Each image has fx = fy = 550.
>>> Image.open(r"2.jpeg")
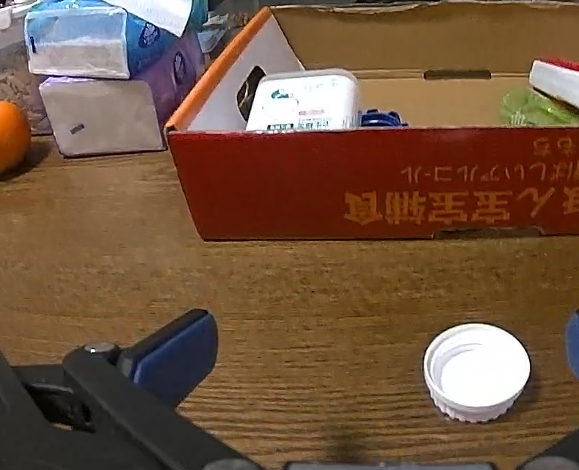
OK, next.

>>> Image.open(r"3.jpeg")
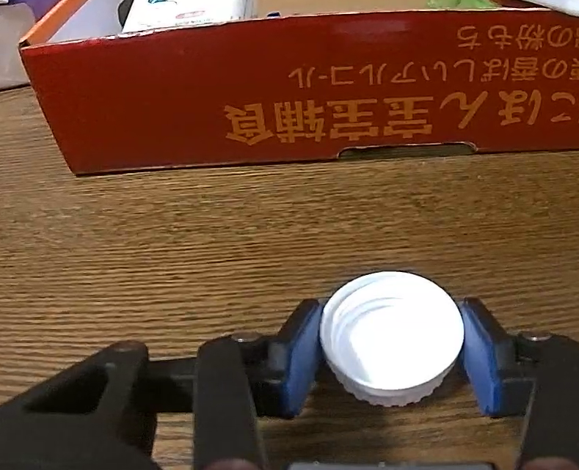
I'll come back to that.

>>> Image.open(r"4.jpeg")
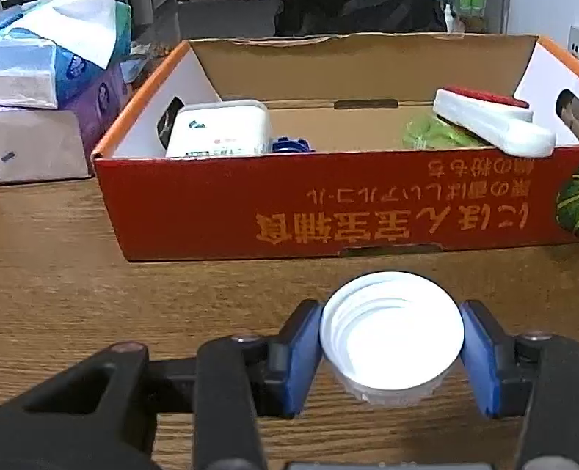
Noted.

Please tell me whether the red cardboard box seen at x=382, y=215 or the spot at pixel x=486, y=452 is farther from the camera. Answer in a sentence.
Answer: Of the red cardboard box seen at x=382, y=215 and the spot at pixel x=486, y=452, the one with the larger depth is the red cardboard box seen at x=382, y=215.
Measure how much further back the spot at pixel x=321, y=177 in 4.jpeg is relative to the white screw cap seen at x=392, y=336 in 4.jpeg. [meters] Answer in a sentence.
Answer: From the viewpoint, the spot at pixel x=321, y=177 in 4.jpeg is farther than the white screw cap seen at x=392, y=336 in 4.jpeg by approximately 0.146 metres.
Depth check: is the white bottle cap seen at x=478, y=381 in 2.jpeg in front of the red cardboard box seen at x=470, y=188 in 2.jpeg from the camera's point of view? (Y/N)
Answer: Y
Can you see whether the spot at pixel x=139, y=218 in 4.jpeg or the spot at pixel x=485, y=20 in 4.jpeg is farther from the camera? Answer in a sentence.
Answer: In terms of distance to the camera, between the spot at pixel x=139, y=218 in 4.jpeg and the spot at pixel x=485, y=20 in 4.jpeg the larger belongs to the spot at pixel x=485, y=20 in 4.jpeg.
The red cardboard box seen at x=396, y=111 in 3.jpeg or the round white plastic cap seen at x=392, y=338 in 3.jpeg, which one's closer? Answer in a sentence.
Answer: Of the red cardboard box seen at x=396, y=111 in 3.jpeg and the round white plastic cap seen at x=392, y=338 in 3.jpeg, the one nearer the lens is the round white plastic cap.
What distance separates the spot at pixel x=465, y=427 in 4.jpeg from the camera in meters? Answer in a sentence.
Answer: Measured from the camera, the spot at pixel x=465, y=427 in 4.jpeg is 0.214 metres away.
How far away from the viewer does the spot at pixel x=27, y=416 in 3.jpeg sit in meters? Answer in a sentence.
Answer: In camera coordinates, the spot at pixel x=27, y=416 in 3.jpeg has a depth of 0.073 metres.
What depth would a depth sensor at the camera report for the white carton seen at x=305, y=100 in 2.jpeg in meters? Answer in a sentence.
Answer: The z-distance from the camera to the white carton seen at x=305, y=100 in 2.jpeg is 0.300 metres.
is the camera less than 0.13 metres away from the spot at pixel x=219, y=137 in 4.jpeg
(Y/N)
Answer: N
